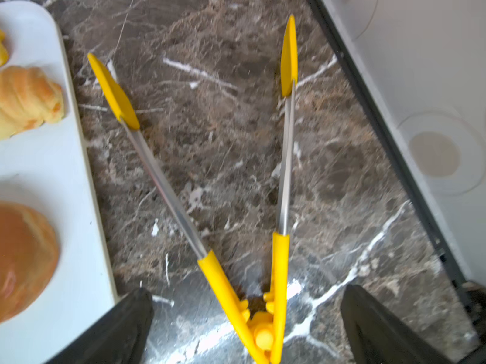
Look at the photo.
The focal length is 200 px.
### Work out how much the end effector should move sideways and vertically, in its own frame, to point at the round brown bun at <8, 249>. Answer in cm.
Left 18.3 centimetres, down 2.5 centimetres.

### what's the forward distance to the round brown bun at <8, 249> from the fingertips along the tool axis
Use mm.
53 millimetres.

